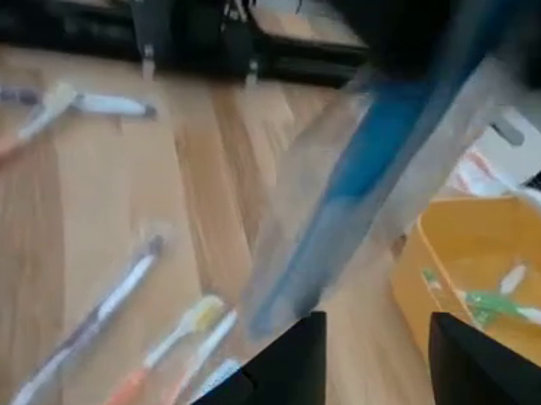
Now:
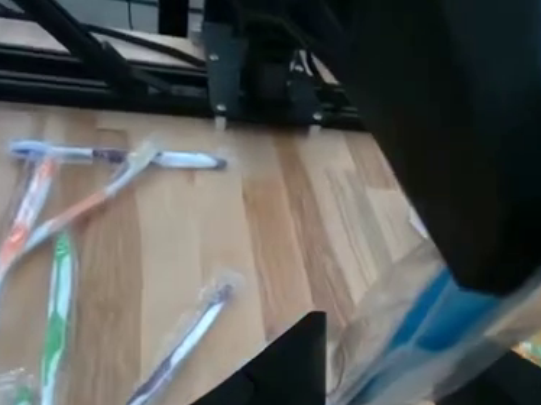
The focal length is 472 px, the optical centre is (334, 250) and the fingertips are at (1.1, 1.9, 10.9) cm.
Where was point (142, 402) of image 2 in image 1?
[66, 356]
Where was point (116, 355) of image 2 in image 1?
[35, 308]
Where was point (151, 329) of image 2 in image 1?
[75, 281]
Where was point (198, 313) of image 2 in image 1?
[128, 265]
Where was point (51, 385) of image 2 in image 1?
out of view
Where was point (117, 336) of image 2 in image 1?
[36, 289]
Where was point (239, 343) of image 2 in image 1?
[174, 295]
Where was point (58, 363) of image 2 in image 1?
out of view
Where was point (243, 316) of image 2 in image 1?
[177, 267]
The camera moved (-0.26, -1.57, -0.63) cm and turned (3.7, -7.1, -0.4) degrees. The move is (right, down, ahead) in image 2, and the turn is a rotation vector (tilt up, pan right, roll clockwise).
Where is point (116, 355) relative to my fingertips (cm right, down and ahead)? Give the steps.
Same point in image 1: (35, 308)
Lens distortion: small
Without the rotation = (35, 308) rotated by (-3.7, 7.1, 0.4) degrees = (109, 333)
Disparity in y = 333 - 355 = -22 px
Pixels from centre = 333 - 250 = 83 px
Depth = (focal length × move down - pixels from centre × move ahead) / disparity = (472 × (-1.57) - 83 × (-0.63)) / (-22) = (-741.04 - (-52.29)) / (-22) = -688.75 / (-22) = 31.3 cm
Right of the camera = (x - centre x) × depth / focal length = (116 - 334) × 31.3 / 472 = -14.5 cm
Down from the camera = (y - centre y) × depth / focal length = (355 - 250) × 31.3 / 472 = 7.0 cm
Offset = (right, down, depth) - fingertips = (-14.5, 7.0, 31.3) - (1.1, 1.9, 10.9) = (-15.6, 5.1, 20.4) cm
Would closing now pinch that exact spot? no
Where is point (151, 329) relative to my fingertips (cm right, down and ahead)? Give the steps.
Same point in image 1: (75, 281)
Lens distortion: small
Without the rotation = (75, 281) rotated by (-3.7, 7.1, 0.4) degrees = (145, 308)
Disparity in y = 308 - 329 = -21 px
Pixels from centre = 308 - 250 = 58 px
Depth = (focal length × move down - pixels from centre × move ahead) / disparity = (472 × (-1.57) - 58 × (-0.63)) / (-21) = (-741.04 - (-36.54)) / (-21) = -704.5 / (-21) = 33.5 cm
Right of the camera = (x - centre x) × depth / focal length = (151 - 334) × 33.5 / 472 = -13.0 cm
Down from the camera = (y - centre y) × depth / focal length = (329 - 250) × 33.5 / 472 = 5.6 cm
Offset = (right, down, depth) - fingertips = (-13.0, 5.6, 33.5) - (1.1, 1.9, 10.9) = (-14.1, 3.7, 22.6) cm
Would closing now pinch that exact spot? no
